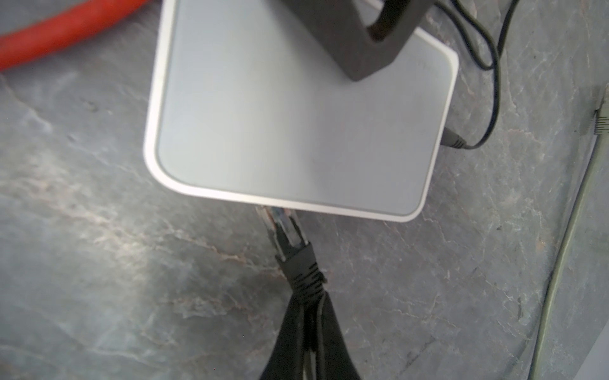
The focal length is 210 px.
What distance is the surface at [199, 179] from the camera at? Reply in plain English. The camera sees the surface at [199, 179] at a depth of 66 millimetres.
I need to know if the surface at [471, 59] is closer than 200 millimetres to the camera. Write 1 for yes and 0 for no. 1
Is the surface at [514, 76] farther from the camera than the surface at [178, 344], or is it the other way around? Reply in plain English. In terms of distance to the camera, between the surface at [514, 76] and the surface at [178, 344] the larger belongs to the surface at [514, 76].
Okay, the surface at [499, 262] versus the surface at [113, 242]: which one's closer to the camera? Reply in plain English. Between the surface at [499, 262] and the surface at [113, 242], the lens is nearest to the surface at [113, 242].
Guess how far the surface at [442, 187] is from the lens. Reply in plain English. In camera coordinates, the surface at [442, 187] has a depth of 132 millimetres.
Compute the norm of the vector from the surface at [199, 179] to the surface at [499, 262]. Reply in plain English. Taking depth into account, the surface at [199, 179] and the surface at [499, 262] are 228 millimetres apart.
Distance from the surface at [514, 76] to the surface at [442, 187]? Reply in plain English. The direct distance between the surface at [442, 187] and the surface at [514, 76] works out to 89 millimetres.
